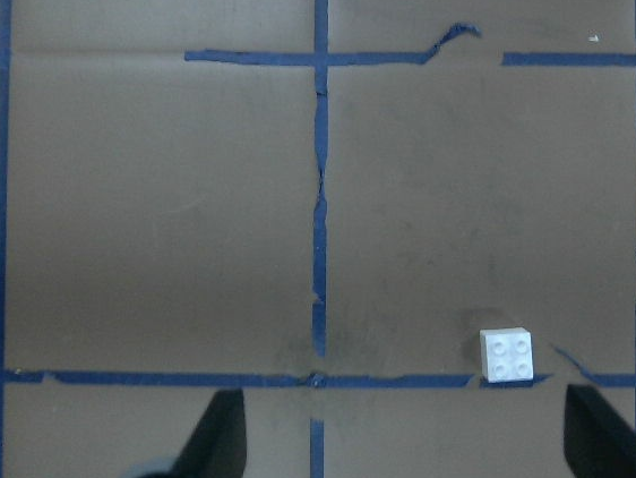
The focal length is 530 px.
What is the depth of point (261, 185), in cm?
39.0
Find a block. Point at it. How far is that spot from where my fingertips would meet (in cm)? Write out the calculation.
Where the fingertips would meet: pixel (401, 400), depth ~ 16.0 cm
Block: pixel (505, 347), depth ~ 36.6 cm
Forward = object depth - fingertip depth = 36.6 - 16.0 = 20.6 cm
Right of the fingertips ~ 8.7 cm
Down from the fingertips ~ 3.7 cm
Distance = sqrt(forward**2 + right**2 + down**2) = sqrt(20.6**2 + 8.7**2 + 3.7**2) = 22.7 cm
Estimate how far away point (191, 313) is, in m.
0.389
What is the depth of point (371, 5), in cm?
39.1
